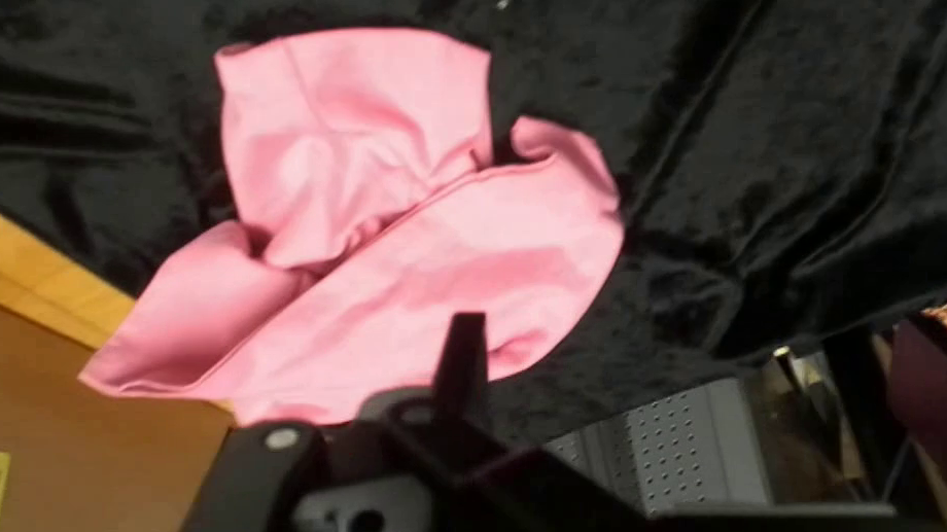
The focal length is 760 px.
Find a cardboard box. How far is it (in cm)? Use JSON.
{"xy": [109, 455], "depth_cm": 44.2}
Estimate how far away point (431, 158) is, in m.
0.36
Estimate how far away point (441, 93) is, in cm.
33.8
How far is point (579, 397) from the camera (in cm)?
50.7
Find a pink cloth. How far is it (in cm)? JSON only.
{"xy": [393, 234], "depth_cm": 36.7}
